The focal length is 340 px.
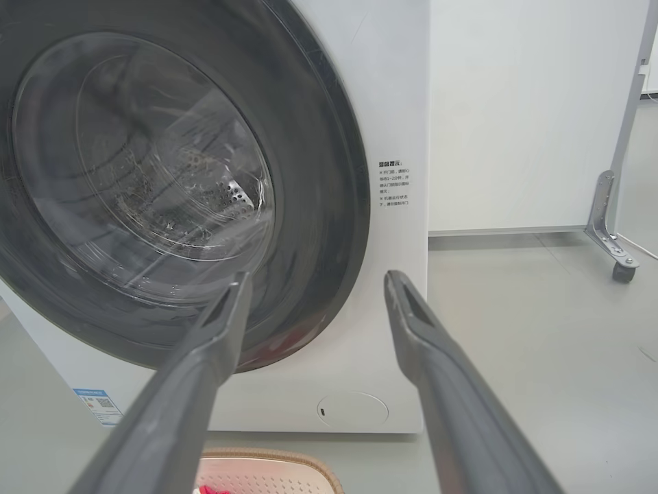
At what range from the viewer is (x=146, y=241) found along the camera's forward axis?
464mm

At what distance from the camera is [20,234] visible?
413 millimetres

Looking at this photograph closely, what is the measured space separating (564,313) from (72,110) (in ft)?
3.244

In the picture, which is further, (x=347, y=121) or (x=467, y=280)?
(x=467, y=280)

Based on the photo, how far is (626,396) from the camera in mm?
571

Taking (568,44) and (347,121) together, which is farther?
(568,44)

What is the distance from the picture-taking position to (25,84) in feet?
1.093

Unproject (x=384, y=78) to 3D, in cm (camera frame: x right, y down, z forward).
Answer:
(4.7, -14.4, 30.1)

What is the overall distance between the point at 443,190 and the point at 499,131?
0.206m

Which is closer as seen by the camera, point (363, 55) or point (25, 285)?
point (363, 55)

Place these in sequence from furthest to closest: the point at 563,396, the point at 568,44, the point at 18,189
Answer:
the point at 568,44 > the point at 563,396 > the point at 18,189

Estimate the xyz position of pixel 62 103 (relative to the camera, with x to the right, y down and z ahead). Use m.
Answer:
(-0.283, -0.152, 0.363)

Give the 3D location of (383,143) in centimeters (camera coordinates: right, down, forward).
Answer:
(5.1, -9.7, 32.4)

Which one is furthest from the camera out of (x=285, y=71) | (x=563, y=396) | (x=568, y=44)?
(x=568, y=44)

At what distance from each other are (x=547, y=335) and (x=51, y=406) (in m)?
1.137

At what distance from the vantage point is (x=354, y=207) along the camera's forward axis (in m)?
0.336

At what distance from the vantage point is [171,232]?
0.458 meters

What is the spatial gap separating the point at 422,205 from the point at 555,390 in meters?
0.522

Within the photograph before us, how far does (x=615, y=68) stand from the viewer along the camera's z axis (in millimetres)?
782

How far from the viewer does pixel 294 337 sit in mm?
410

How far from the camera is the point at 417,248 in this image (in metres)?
0.373

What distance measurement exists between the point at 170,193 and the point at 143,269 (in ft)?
0.389

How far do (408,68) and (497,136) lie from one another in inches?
28.77
